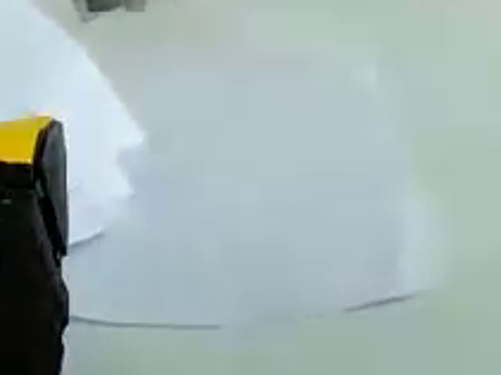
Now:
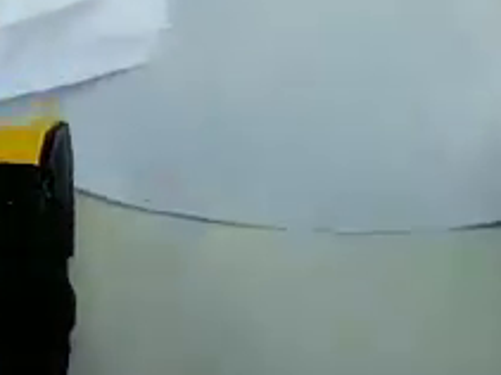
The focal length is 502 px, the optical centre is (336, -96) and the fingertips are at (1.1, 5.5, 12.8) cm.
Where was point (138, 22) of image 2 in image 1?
[107, 193]
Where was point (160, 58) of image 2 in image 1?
[129, 219]
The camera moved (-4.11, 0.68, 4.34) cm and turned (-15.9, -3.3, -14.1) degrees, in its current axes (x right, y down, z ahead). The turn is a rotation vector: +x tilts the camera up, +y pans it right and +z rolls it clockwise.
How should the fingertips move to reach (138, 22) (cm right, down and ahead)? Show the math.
Match in image 1: (107, 193)
Lens distortion: too large to triangulate
Depth by eye ~ 16.9 cm
Right of the camera ~ -7.2 cm
Down from the camera ~ 4.3 cm
From the fingertips = (right, down, depth) - fingertips = (-7.2, 4.3, 16.9) - (1.1, 5.5, 12.8) = (-8.3, -1.2, 4.1) cm
Between the fingers? no
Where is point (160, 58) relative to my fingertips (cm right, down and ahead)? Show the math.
Match in image 1: (129, 219)
Lens distortion: too large to triangulate
Depth by eye ~ 15.9 cm
Right of the camera ~ -6.1 cm
Down from the camera ~ 5.3 cm
From the fingertips = (right, down, depth) - fingertips = (-6.1, 5.3, 15.9) - (1.1, 5.5, 12.8) = (-7.2, -0.2, 3.1) cm
Between the fingers? no
